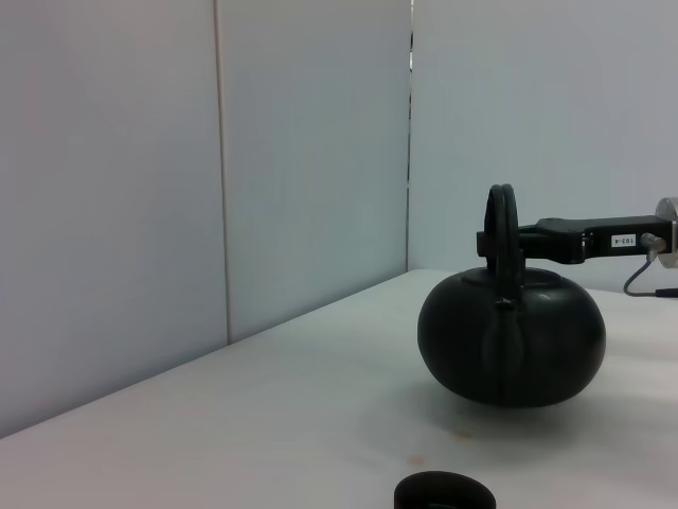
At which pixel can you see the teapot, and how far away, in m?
(511, 339), 0.415 m

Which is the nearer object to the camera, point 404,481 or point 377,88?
point 404,481

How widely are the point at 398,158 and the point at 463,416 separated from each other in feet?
1.659

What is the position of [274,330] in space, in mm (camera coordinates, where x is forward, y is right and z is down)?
(696, -61, 79)

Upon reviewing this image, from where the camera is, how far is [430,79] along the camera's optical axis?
0.912 meters

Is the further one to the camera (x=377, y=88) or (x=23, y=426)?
(x=377, y=88)

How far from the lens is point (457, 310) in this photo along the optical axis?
439mm

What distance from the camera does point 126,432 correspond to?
468 mm

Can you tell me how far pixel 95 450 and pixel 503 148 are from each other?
649mm

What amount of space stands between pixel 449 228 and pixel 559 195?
0.161m

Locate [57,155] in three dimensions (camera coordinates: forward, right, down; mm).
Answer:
(471, -198, -74)

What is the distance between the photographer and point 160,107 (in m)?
0.544

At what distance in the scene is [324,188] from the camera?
0.768m

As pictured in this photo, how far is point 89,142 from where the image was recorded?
1.615ft

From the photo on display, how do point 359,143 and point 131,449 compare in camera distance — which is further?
point 359,143

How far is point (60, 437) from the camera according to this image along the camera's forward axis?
46.3 centimetres

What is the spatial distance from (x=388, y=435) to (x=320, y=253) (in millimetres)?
350

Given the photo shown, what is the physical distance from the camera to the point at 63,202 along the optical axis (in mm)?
480
